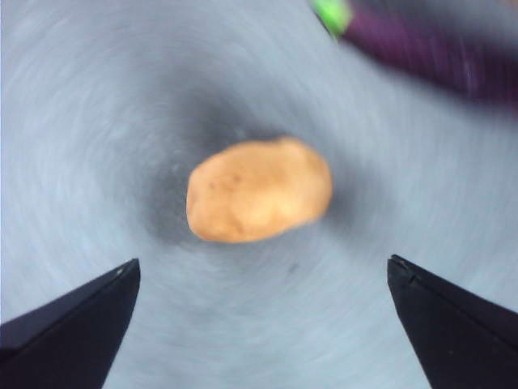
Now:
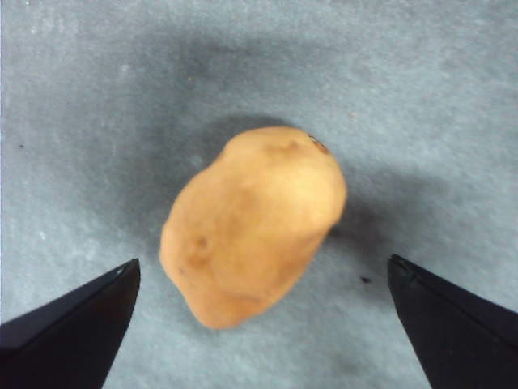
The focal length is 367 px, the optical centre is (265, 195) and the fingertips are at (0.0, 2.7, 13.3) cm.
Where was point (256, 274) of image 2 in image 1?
[255, 215]
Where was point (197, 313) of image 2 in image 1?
[199, 215]
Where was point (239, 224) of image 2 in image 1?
[268, 183]
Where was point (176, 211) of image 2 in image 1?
[234, 154]
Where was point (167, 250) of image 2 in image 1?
[212, 169]
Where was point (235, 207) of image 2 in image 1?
[271, 173]
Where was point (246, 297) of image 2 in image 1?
[238, 224]
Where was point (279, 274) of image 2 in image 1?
[268, 223]
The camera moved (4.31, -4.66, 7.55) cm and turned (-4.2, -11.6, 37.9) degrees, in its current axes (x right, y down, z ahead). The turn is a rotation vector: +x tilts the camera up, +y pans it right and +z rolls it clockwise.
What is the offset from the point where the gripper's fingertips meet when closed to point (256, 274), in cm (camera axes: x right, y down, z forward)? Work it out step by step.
In image 1: (255, 215)
Lens distortion: small
Corrected for the turn = (255, 215) rotated by (4.2, 11.6, -37.9) degrees = (331, 168)
Shift in y = 168 - 274 = -106 px
Pixels from centre = 168 - 195 = -27 px
Depth = (focal length · move down - pixels from centre · move ahead) / shift = (367 · (-4.66) - (-27) · 7.55) / (-106) = (-1710.22 - (-203.85)) / (-106) = -1506.37 / (-106) = 14.2 cm
Right of the camera = (x - centre x) · depth / focal length = (256 - 265) · 14.2 / 367 = -0.3 cm
Down from the camera = (y - centre y) · depth / focal length = (274 - 195) · 14.2 / 367 = 3.1 cm
From the fingertips = (right, down, depth) - fingertips = (-0.3, 3.1, 14.2) - (0.0, 2.7, 13.3) = (-0.3, 0.4, 0.9) cm
Would closing now pinch that exact spot? maybe
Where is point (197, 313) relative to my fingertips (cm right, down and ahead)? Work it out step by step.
In image 1: (199, 215)
Lens distortion: small
Corrected for the turn = (199, 215) rotated by (4.2, 11.6, -37.9) degrees = (286, 202)
Shift in y = 202 - 313 = -111 px
Pixels from centre = 202 - 195 = 7 px
Depth = (focal length · move down - pixels from centre · move ahead) / shift = (367 · (-4.66) - 7 · 7.55) / (-111) = (-1710.22 - 52.85) / (-111) = -1763.07 / (-111) = 15.9 cm
Right of the camera = (x - centre x) · depth / focal length = (197 - 265) · 15.9 / 367 = -2.9 cm
Down from the camera = (y - centre y) · depth / focal length = (313 - 195) · 15.9 / 367 = 5.1 cm
From the fingertips = (right, down, depth) - fingertips = (-2.9, 5.1, 15.9) - (0.0, 2.7, 13.3) = (-2.9, 2.4, 2.6) cm
Would closing now pinch that exact spot? no
